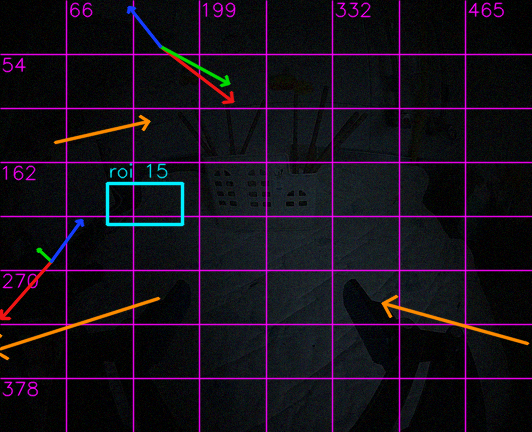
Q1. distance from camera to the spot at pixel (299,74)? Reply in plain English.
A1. The camera is 355mm from the spot at pixel (299,74).

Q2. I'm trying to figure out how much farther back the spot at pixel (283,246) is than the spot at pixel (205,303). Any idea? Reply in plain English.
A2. by 85mm

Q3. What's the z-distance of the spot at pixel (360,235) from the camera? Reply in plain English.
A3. I'd say 340mm.

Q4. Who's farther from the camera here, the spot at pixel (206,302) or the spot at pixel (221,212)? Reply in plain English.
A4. That would be the spot at pixel (221,212).

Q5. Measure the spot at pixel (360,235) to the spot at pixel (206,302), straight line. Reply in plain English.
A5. Best guess: 278mm.

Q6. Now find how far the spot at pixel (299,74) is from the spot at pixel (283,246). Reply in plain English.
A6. It comes to 367mm.

